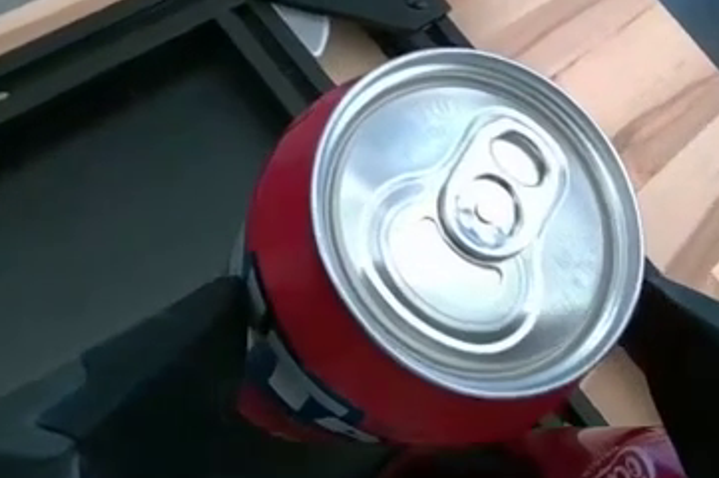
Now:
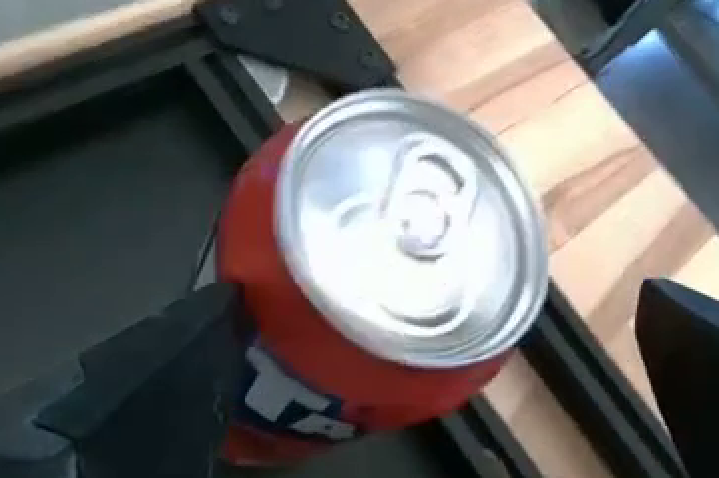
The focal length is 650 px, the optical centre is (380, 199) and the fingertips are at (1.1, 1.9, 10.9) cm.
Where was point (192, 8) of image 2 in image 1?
out of view
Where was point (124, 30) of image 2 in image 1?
out of view
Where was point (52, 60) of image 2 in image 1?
[72, 25]
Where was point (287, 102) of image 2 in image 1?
[331, 54]
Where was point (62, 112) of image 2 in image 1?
[87, 84]
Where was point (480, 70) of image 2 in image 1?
[538, 0]
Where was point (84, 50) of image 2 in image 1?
[106, 10]
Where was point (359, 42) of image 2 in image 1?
out of view
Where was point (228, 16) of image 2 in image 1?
out of view
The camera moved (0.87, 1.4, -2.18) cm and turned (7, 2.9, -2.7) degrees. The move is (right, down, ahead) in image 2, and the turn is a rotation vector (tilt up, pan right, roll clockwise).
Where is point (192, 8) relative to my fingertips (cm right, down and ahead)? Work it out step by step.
In image 1: out of view, so can't triangulate
Estimated depth ≈ 25.8 cm
Right of the camera = (x − centre x) × depth / focal length = (192 − 380) × 25.8 / 650 = -7.5 cm
Down from the camera = (y − centre y) × depth / focal length = (8 − 199) × 25.8 / 650 = -7.6 cm
From the fingertips = (right, down, depth) − fingertips = (-7.5, -7.6, 25.8) − (1.1, 1.9, 10.9) = (-8.6, -9.5, 14.9) cm
Would the fingertips close on that exact spot? no
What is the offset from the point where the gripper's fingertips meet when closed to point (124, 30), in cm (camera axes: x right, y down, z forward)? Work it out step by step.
In image 1: out of view, so can't triangulate
Estimated depth ≈ 24.8 cm
Right of the camera = (x − centre x) × depth / focal length = (124 − 380) × 24.8 / 650 = -9.8 cm
Down from the camera = (y − centre y) × depth / focal length = (30 − 199) × 24.8 / 650 = -6.4 cm
From the fingertips = (right, down, depth) − fingertips = (-9.8, -6.4, 24.8) − (1.1, 1.9, 10.9) = (-10.9, -8.3, 13.9) cm
Would the fingertips close on that exact spot? no
